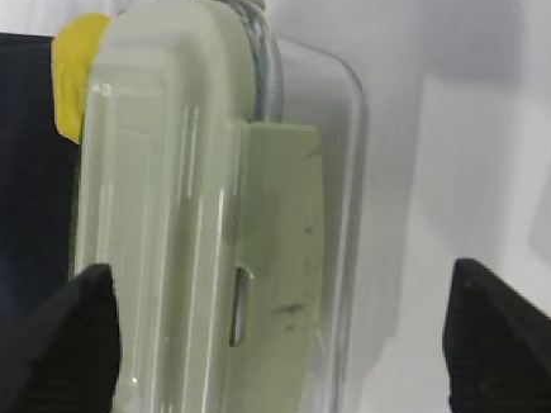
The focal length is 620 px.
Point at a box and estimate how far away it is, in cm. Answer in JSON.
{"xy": [204, 259], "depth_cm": 14.5}
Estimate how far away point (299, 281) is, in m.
0.150
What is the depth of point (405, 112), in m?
0.175
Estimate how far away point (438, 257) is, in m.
0.164
